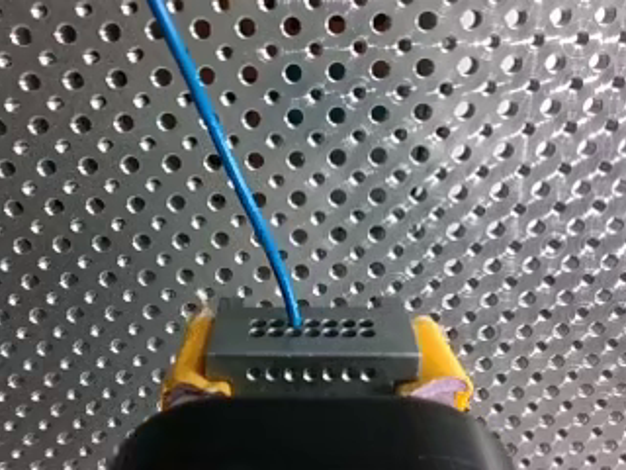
Q: the camera and the perforated table at (x=521, y=196) more than 20 cm apart?
A: yes
Q: Looking at this photo, is point (x=476, y=24) or the grey connector at (x=312, y=339) farther from where the picture was taken?
A: Point (x=476, y=24) is farther.
Q: How far off is point (x=513, y=235) from the perforated table at (x=521, y=196)?
A: ~2.1 cm
Q: What's the as-the-crow-flies distance from point (x=476, y=24) to the grey connector at (x=312, y=339)?
A: About 20.7 cm, straight-line.
Q: So is point (x=441, y=222) further from the camera than 50 cm, would you say?
A: no
